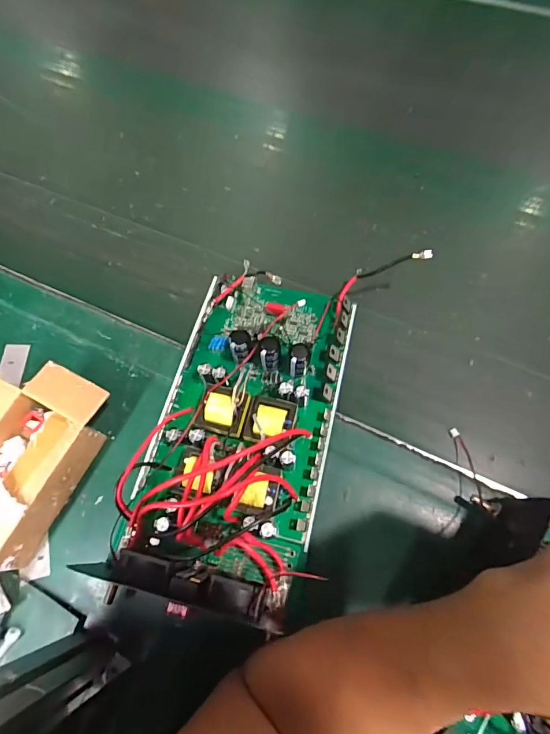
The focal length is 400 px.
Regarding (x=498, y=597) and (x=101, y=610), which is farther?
(x=101, y=610)

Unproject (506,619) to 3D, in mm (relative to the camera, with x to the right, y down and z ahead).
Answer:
(98, 107, 169)

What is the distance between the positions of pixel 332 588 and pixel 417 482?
132 millimetres

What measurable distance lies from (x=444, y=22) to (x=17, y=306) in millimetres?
751

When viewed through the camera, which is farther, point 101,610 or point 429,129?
point 429,129

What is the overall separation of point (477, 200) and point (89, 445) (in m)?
0.56

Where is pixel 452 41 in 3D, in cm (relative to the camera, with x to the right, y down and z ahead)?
(26.6, -48.7, 59.6)

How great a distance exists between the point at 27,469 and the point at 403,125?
690mm

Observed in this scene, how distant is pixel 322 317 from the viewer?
47.3 cm

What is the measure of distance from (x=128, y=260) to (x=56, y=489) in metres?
0.30

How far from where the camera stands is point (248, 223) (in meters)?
0.54

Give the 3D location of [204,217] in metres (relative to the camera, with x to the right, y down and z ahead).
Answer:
(-0.097, -0.206, 0.550)

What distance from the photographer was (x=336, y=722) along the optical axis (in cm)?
22.7

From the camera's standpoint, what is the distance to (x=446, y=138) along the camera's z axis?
0.57 meters

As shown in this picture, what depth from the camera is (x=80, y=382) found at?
401mm

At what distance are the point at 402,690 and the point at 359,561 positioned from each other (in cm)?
18.6

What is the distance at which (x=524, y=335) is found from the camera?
0.43m

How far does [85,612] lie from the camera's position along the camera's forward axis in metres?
0.38

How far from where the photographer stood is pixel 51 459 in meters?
0.38

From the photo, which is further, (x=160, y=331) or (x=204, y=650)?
(x=160, y=331)

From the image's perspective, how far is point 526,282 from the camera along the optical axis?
0.44 meters

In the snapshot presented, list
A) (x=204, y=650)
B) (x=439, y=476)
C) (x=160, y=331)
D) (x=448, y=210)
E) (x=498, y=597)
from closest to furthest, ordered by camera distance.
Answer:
(x=498, y=597)
(x=204, y=650)
(x=439, y=476)
(x=160, y=331)
(x=448, y=210)

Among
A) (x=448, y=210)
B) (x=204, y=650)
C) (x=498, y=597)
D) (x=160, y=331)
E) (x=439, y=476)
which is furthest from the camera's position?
(x=448, y=210)
